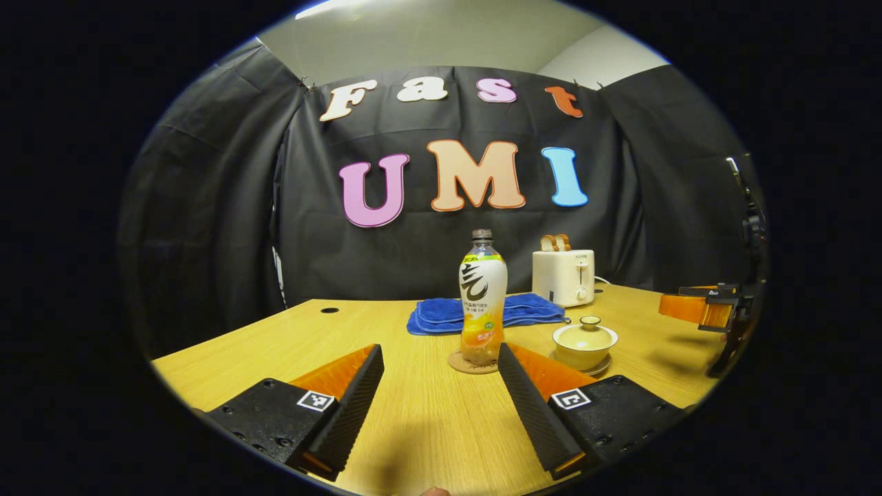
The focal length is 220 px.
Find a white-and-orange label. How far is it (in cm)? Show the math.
Pixel: (481, 303)
Edge pixels: (463, 308), (503, 308)
Apparent span = 503 - 463 = 40 px
True span ≈ 4.9 cm
Depth = focal length × true span / apparent span = 220 × 4.9 / 40 = 26.9 cm
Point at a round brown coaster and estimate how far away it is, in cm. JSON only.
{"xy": [462, 364], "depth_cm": 26.7}
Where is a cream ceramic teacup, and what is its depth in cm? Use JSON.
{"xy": [585, 342], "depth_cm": 19.5}
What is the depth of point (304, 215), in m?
0.682
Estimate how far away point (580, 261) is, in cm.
46.2
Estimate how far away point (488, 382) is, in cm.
22.1
